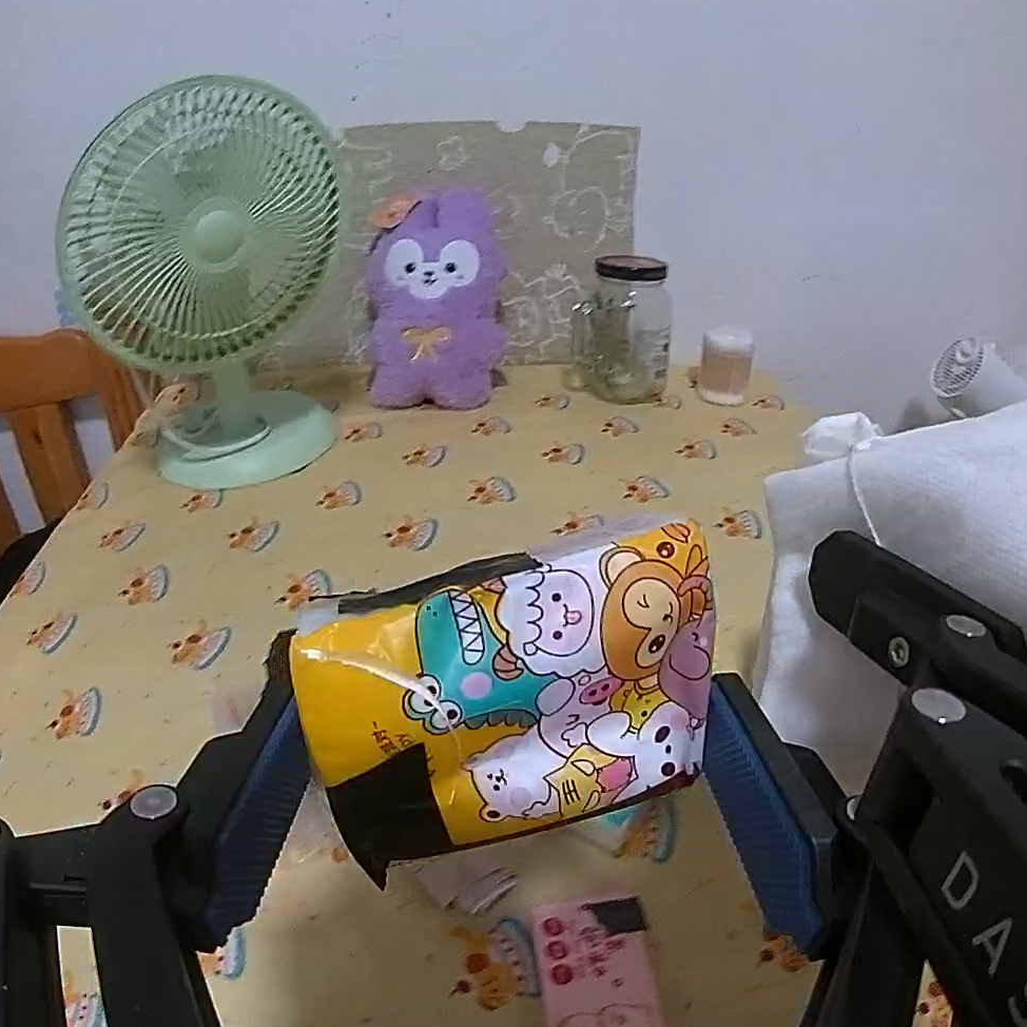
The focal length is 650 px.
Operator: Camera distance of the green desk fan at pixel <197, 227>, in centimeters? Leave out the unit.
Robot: 36
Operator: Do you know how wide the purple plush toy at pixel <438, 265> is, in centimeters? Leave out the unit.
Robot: 13
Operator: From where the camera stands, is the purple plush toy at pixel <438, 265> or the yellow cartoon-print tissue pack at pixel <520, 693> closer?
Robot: yellow cartoon-print tissue pack
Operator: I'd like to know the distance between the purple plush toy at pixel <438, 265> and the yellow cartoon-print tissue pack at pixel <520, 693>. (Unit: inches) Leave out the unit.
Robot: 22
